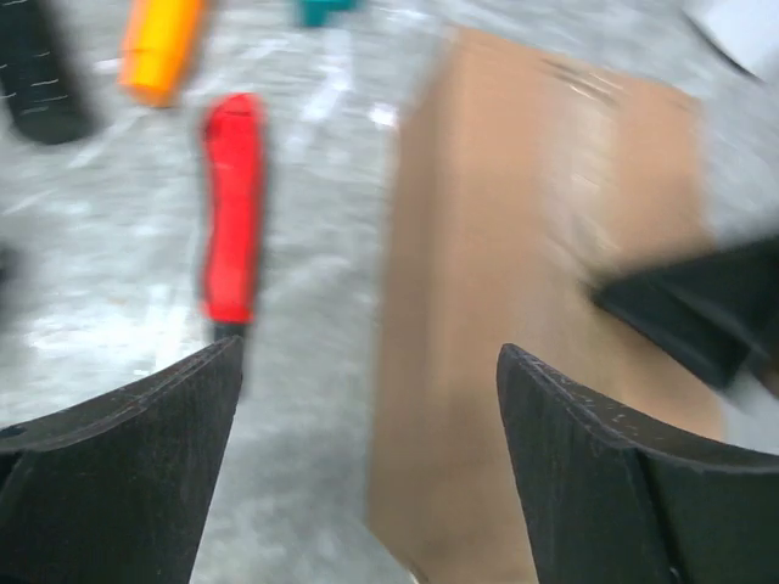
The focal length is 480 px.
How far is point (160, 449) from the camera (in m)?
0.096
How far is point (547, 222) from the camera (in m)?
0.236
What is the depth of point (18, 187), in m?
0.263
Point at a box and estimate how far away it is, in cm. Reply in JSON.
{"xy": [548, 179], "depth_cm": 24.2}
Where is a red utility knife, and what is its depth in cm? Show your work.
Pixel: (234, 146)
Opposite edges: (211, 217), (262, 217)
Span in pixels = 262 - 211 = 51 px
Actual span ≈ 2.9 cm
Distance from the camera = focal length * actual span / span in pixels = 480 * 2.9 / 51 = 27.3 cm
